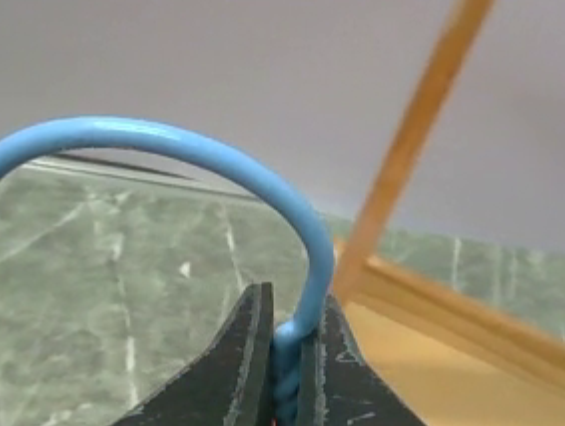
What is the depth value of point (480, 271) (cm)? Reply in plain English.
It's 76.3 cm away.
What distance is point (528, 35) from the camera at (cm)? Reply in plain English.
Estimated at 65.9 cm.
Please compare point (170, 3) and point (462, 161) and say which is nearer to the camera. Reply in plain English.
Pretty sure it's point (170, 3).
I'm wondering how far point (42, 25) is from point (528, 35). Report lengths in cm. Reply in plain English.
Just about 40.6 cm.
Give me the depth of point (162, 45). Report lengths in cm. Reply in plain English.
Somewhere near 66.6 cm.
